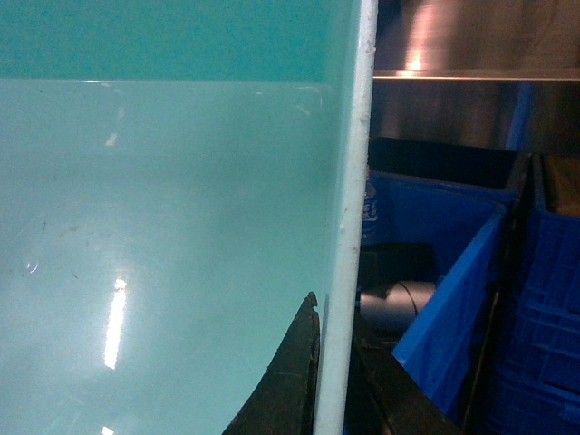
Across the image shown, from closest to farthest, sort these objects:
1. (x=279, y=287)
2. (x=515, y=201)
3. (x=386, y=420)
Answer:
(x=386, y=420), (x=279, y=287), (x=515, y=201)

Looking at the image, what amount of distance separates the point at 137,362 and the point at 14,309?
70 millimetres

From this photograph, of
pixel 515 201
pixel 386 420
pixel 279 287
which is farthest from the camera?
pixel 515 201

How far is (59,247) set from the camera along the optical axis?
7.04 inches

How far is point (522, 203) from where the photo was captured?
0.63m

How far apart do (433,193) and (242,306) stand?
0.56m

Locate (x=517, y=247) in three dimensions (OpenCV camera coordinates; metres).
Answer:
(0.393, 0.040, 0.641)

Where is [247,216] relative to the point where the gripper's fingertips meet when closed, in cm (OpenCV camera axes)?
(-3.2, -2.7, 7.1)

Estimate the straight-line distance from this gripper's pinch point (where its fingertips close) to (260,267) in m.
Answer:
0.07

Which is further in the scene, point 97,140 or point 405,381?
point 97,140

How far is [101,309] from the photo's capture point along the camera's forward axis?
16.8 centimetres

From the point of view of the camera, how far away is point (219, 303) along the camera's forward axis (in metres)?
0.16

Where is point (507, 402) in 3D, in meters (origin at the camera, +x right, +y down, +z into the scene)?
(0.402, 0.336, 0.683)

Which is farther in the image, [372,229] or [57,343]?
[372,229]

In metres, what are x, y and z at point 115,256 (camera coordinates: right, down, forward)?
(-0.086, 0.015, 0.174)

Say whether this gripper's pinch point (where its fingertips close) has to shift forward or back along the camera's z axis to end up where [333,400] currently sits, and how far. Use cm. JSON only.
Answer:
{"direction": "back", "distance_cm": 2.8}

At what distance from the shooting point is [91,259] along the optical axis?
0.17 metres

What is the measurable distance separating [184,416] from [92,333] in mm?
57

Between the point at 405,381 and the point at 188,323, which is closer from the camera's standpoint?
the point at 405,381

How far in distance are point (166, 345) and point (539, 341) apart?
0.66 meters

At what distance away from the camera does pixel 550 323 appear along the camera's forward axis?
1.920 ft

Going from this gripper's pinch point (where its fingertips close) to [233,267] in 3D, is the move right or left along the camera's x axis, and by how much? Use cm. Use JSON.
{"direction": "left", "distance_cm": 3.8}

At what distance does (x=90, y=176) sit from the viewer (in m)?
0.18

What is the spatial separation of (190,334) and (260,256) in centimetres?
4.6

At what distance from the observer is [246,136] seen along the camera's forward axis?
17.7cm

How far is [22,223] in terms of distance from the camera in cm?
18.5

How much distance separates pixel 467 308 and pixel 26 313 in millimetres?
510
